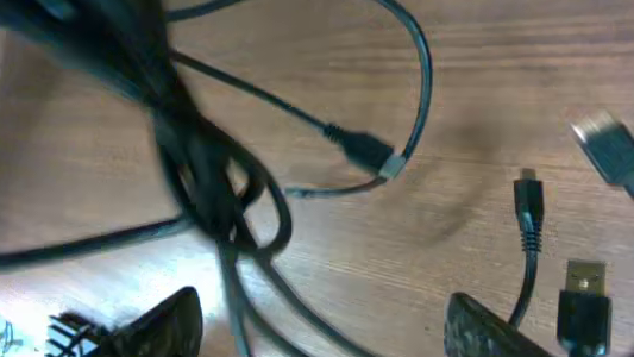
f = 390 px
Measure the straight-line distance from the surface at x=270, y=76 to the surface at x=265, y=55. Straight line: 25 mm.
Measure the straight-line distance from the surface at x=424, y=305 to the surface at x=512, y=232. Straight line: 85 mm.
Measure the straight-line distance from the surface at x=152, y=348 to the surface at x=192, y=334. Straight line: 20 mm.
how far away is the surface at x=192, y=334 from the camera in this shot 90 mm, roughly.
